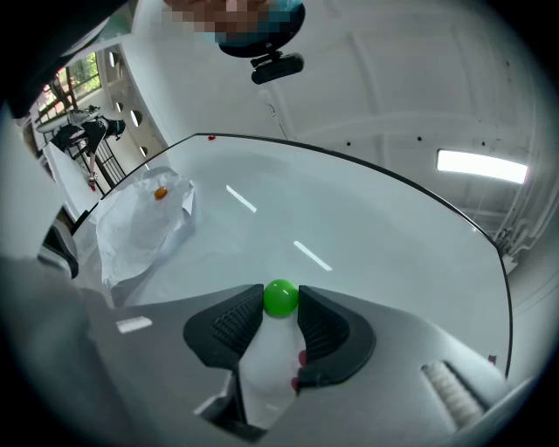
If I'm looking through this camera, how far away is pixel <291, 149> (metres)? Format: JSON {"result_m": 0.295}
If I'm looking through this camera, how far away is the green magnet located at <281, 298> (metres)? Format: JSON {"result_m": 0.101}
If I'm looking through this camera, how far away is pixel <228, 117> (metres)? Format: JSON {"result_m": 1.751}
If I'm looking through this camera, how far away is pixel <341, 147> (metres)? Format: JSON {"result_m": 1.980}
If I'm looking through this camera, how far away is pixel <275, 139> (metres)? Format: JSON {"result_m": 0.349}
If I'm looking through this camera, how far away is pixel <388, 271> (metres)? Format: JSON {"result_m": 0.112}
